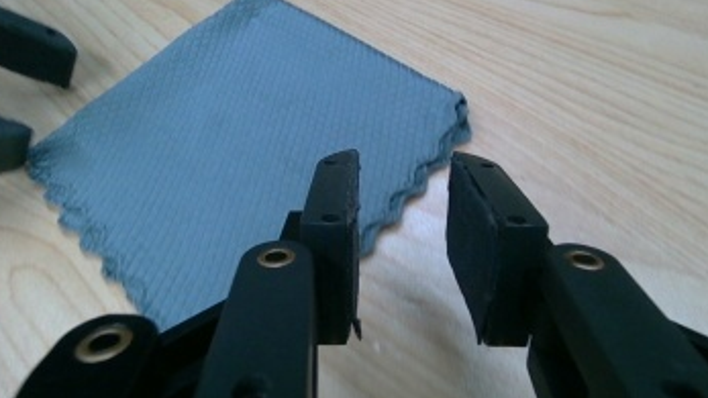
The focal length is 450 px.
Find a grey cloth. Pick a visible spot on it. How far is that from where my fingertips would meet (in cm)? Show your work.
Where the fingertips would meet: pixel (403, 201), depth ≈ 11.2 cm
Grey cloth: pixel (172, 170), depth ≈ 16.2 cm
Ahead = object depth − fingertip depth = 16.2 − 11.2 = 5.0 cm
Right of the fingertips ≈ -8.1 cm
Down from the fingertips ≈ -0.8 cm
Distance = √(ahead² + right² + down²) = √(5.0² + (-8.1)² + (-0.8)²) = 9.6 cm
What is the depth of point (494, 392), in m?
0.114
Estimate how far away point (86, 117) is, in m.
0.179
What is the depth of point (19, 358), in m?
0.130
